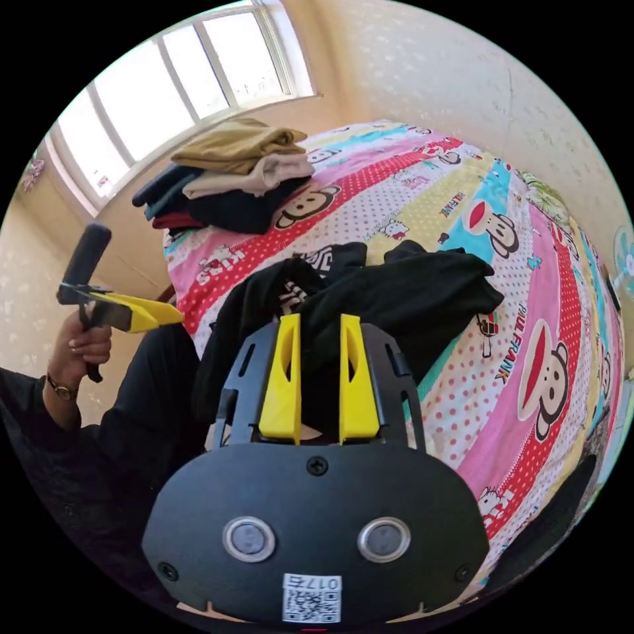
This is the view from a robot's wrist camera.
Query: From where this photo was taken, how far away is the surface at column 451, row 340 (m)?
Result: 0.211
Query: Judging from the image, how far is the surface at column 457, row 399 from the surface at column 232, row 188 (m)?
Result: 0.544
Query: I need the actual distance from the surface at column 364, row 195 to the surface at column 451, row 340, not the on-screen one. (in m)
Result: 0.365
Query: how far the surface at column 379, row 181 from the surface at column 349, row 243
(in m)
Result: 0.284
Query: At what distance from the camera does the surface at column 457, row 399 appear (m)?
Result: 0.187
Query: what depth is the surface at column 183, row 353 at
(in m)
Result: 0.325
Query: Find the depth of the surface at column 364, row 195. (in m)
Result: 0.368
